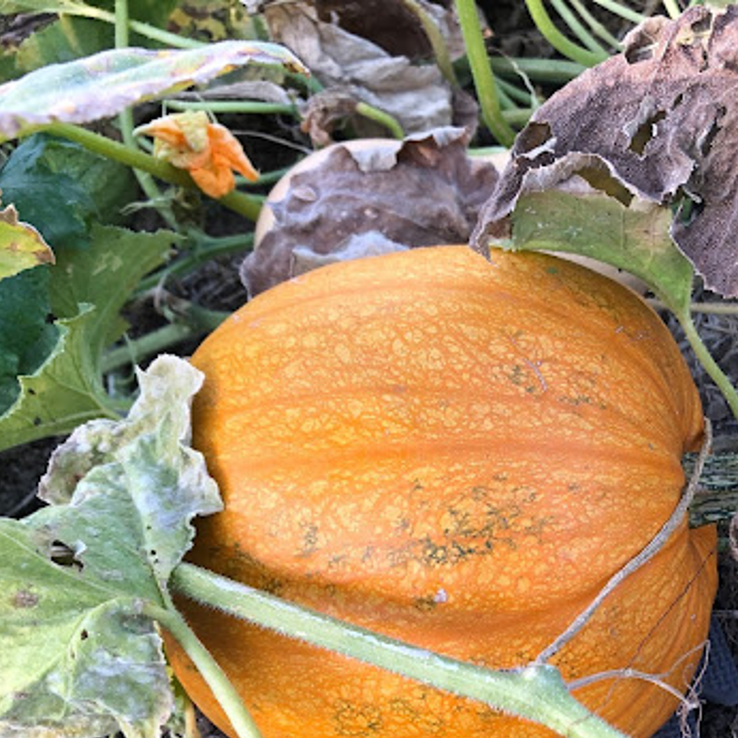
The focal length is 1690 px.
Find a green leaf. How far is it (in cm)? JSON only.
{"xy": [118, 82], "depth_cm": 71.4}
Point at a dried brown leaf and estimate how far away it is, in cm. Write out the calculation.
Pixel: (370, 203)
Endpoints: (244, 261), (487, 163)
Span in pixels = √((487 − 244)² + (261 − 163)²) = 262 px
Actual span ≈ 15.3 cm
Depth = focal length × actual span / span in pixels = 1690 × 15.3 / 262 = 98.7 cm
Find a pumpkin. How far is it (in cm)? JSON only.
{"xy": [451, 512], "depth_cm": 78.9}
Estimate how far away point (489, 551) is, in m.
0.791
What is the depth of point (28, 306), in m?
0.976
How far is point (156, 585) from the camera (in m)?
0.775
